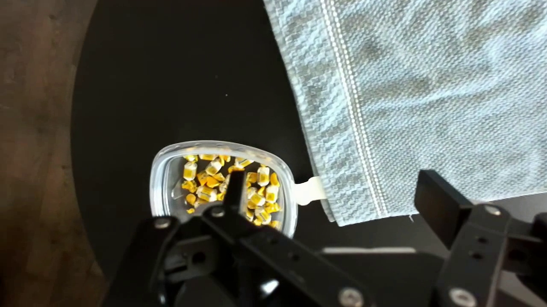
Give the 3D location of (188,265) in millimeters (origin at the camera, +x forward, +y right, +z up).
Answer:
(113, -32, -40)

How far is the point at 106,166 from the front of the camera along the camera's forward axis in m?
0.429

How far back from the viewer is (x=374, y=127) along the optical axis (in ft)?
1.189

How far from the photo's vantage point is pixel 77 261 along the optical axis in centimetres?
173.5

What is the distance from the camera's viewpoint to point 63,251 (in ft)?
5.624

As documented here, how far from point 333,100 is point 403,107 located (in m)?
0.078

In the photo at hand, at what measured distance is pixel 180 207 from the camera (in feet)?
1.406

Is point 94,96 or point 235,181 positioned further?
point 94,96

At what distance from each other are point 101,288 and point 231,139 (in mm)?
1880

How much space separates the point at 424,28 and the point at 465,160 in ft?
0.538

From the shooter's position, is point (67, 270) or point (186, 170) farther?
point (67, 270)

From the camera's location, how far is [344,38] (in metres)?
0.325

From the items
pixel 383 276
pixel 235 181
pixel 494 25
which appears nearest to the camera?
pixel 383 276

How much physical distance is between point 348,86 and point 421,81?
0.251 feet

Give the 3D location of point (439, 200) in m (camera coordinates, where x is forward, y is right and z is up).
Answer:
(0.137, 0.072, -0.020)

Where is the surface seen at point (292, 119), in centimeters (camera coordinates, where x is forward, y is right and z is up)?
(37.1, 1.9, 4.2)

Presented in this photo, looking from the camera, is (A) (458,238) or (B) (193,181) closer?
(A) (458,238)

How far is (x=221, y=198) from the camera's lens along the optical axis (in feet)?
1.371

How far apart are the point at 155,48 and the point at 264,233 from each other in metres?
0.322

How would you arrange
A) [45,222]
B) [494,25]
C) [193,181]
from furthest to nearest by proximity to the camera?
[45,222] → [193,181] → [494,25]

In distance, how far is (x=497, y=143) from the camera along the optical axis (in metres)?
0.360

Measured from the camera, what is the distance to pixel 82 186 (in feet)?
1.467

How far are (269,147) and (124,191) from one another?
219 millimetres
